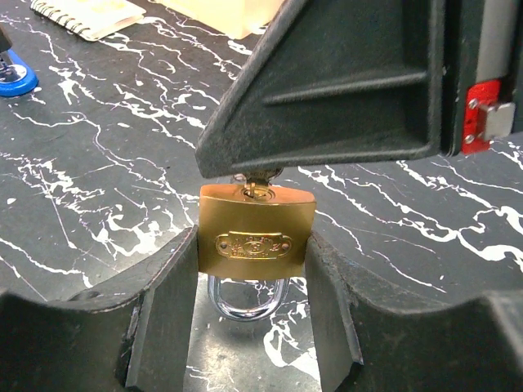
<question>need width of the brass padlock at (255,224)
[a] 4.7 centimetres
[b] 8.9 centimetres
[c] 32.8 centimetres
[d] 17.1 centimetres</question>
<answer>[a]</answer>
<question>Distance of the brass padlock at (255,224) from the lens?
[a] 6.9 centimetres
[b] 12.7 centimetres
[c] 23.3 centimetres</question>
<answer>[b]</answer>
